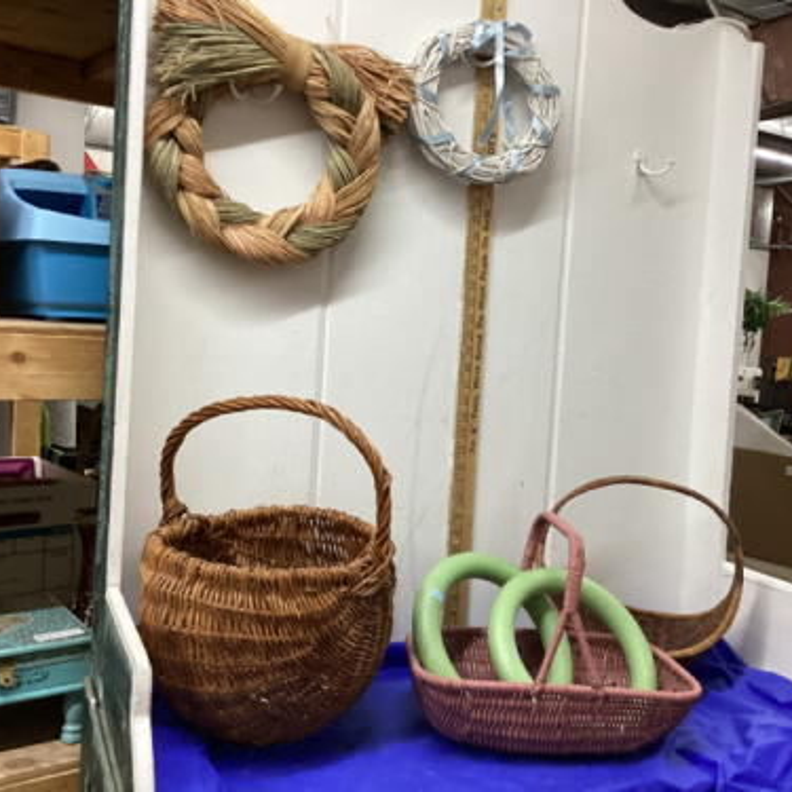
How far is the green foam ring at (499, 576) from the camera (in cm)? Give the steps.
Edges: (413, 640), (569, 640)
Real span ≈ 25.4 cm
Apparent span = 569 - 413 = 156 px
Focal length ≈ 900 px
Depth = focal length × real span / apparent span = 900 × 25.4 / 156 = 146.5 cm
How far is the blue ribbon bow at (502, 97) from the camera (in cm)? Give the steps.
Edges: (505, 20), (481, 146)
Real span ≈ 23.5 cm
Apparent span = √((505 - 481)² + (146 - 20)²) = 128 px
Depth = focal length × real span / apparent span = 900 × 23.5 / 128 = 165.2 cm
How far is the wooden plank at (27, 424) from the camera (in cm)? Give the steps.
Edges: (27, 399), (27, 456)
Real span ≈ 16.7 cm
Apparent span = 456 - 399 = 57 px
Depth = focal length × real span / apparent span = 900 × 16.7 / 57 = 263.7 cm
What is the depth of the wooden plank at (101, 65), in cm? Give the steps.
Edges: (110, 47), (110, 82)
Real span ≈ 7.7 cm
Apparent span = 82 - 47 = 35 px
Depth = focal length × real span / apparent span = 900 × 7.7 / 35 = 198.0 cm
